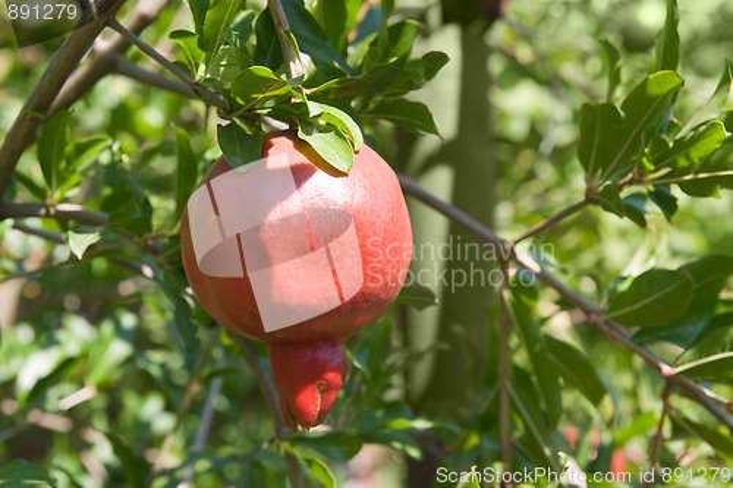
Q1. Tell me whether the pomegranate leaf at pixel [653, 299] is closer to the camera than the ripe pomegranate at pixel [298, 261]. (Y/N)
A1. N

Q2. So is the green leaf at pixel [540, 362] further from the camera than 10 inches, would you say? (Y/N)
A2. Y

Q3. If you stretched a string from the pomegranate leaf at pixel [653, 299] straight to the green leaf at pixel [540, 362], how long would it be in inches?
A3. 2.3 inches

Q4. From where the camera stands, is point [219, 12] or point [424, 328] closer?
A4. point [219, 12]

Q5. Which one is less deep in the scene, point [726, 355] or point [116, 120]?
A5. point [726, 355]

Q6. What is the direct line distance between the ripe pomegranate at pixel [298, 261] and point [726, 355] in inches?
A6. 8.5 inches

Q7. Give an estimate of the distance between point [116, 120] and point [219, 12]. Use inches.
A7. 14.9 inches

